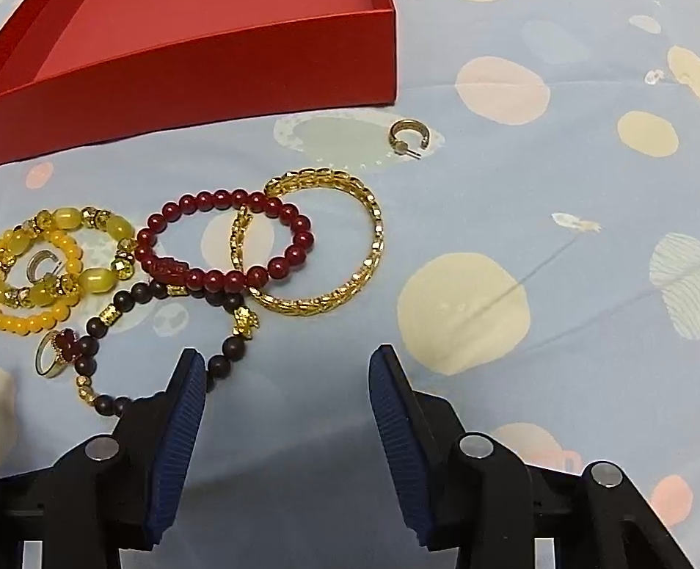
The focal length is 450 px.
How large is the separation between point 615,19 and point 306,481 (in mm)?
311

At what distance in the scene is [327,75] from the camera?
17.6cm

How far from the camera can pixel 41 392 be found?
0.484 feet

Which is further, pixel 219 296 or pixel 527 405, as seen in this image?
pixel 219 296

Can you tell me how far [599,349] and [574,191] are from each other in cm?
6.7

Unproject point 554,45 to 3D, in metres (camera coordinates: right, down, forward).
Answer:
(0.120, -0.129, 0.212)

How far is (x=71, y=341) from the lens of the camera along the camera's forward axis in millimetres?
151

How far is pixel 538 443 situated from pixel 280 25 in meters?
0.17

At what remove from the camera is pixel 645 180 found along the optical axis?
0.17 meters

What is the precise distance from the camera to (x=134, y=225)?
0.18 m

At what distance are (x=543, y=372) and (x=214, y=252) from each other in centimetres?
12.8

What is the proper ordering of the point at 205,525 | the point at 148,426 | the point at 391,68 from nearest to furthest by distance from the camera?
the point at 148,426 → the point at 205,525 → the point at 391,68

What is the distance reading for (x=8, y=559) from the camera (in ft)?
0.17

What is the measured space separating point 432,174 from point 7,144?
22.2 centimetres

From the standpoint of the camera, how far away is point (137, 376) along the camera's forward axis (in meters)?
0.15

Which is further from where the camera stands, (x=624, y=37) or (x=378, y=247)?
(x=624, y=37)

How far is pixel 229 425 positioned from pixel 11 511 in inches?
3.38

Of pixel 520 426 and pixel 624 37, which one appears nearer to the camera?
pixel 520 426

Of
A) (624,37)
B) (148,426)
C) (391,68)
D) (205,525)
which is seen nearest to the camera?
(148,426)

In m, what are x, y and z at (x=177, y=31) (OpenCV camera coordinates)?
(-0.105, -0.159, 0.239)

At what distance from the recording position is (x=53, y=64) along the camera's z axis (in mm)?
242

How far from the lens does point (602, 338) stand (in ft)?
0.47

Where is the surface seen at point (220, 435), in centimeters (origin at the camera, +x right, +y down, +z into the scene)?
(-4.1, 5.1, 14.0)
